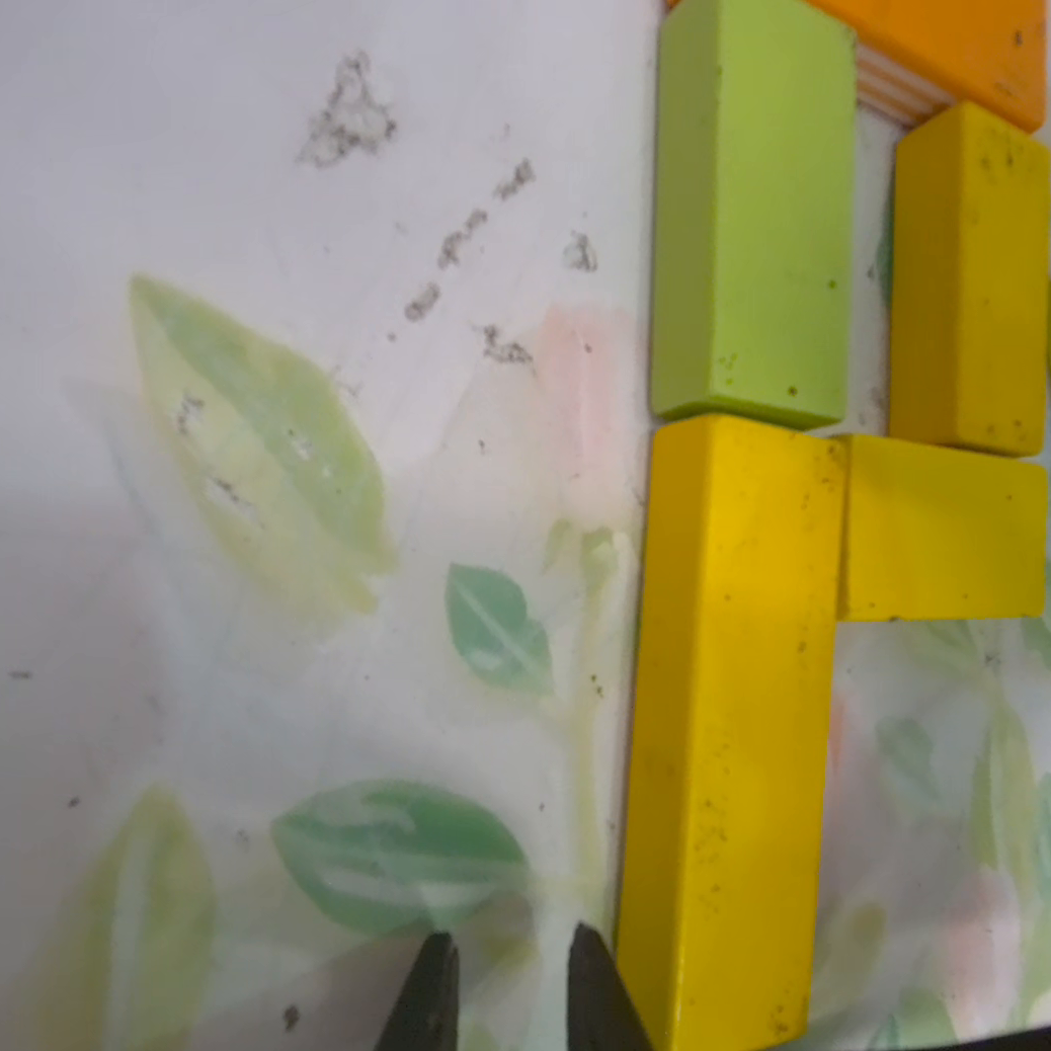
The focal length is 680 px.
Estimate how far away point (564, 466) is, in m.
0.104
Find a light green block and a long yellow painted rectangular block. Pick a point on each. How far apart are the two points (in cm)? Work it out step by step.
Light green block: pixel (758, 61), depth: about 10.3 cm
Long yellow painted rectangular block: pixel (745, 483), depth: about 10.2 cm
Offset across the image: about 6.0 cm
Depth offset = 10.3 - 10.2 = 0.1 cm
Straight-line distance = sqrt(offset across the image^2 + depth offset^2) = sqrt(6.0^2 + 0.1^2) = 6.0 cm
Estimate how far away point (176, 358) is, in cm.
8.0
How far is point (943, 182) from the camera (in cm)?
12.9
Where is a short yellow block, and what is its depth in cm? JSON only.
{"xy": [941, 512], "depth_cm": 12.4}
